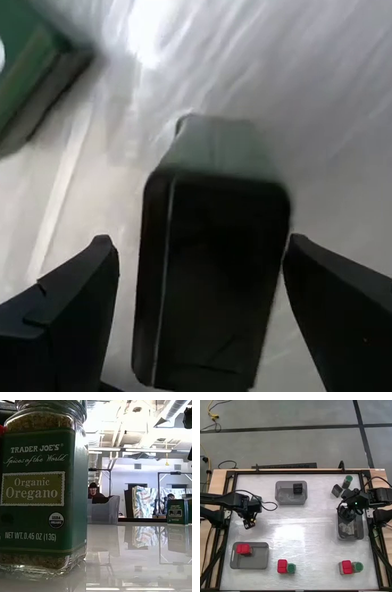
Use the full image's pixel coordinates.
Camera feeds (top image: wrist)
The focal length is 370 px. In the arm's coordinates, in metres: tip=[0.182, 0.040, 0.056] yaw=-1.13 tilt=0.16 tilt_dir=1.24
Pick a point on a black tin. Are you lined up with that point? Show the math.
Black tin: at (214, 266)
Going straight down, the gripper lands at: (199, 256)
Gap right in the image ≈ 0.003 m
Gap up in the image ≈ 0.005 m, ignoring height (the point only appears below the landing spot because of the viewpoint)
Image right, in the arm's axes = (cos(yaw), sin(yaw)) = (cos(-1.13), sin(-1.13)) = (0.427, -0.904)
Image up, in the arm's axes = (-sin(yaw), cos(yaw)) = (0.904, 0.427)
Move = gap right × image right + gap up × image up = 0.003 × (0.427, -0.904) + 0.005 × (0.904, 0.427) = (0.006, -0.001) m
Goal = tip + move = (0.182, 0.040) + (0.006, -0.001) = (0.188, 0.039) m
Distance to move = √(0.006² + (-0.001)²) = 0.006 m
Lined up (within 0.02 m)? 0.006 < 0.02, so yes
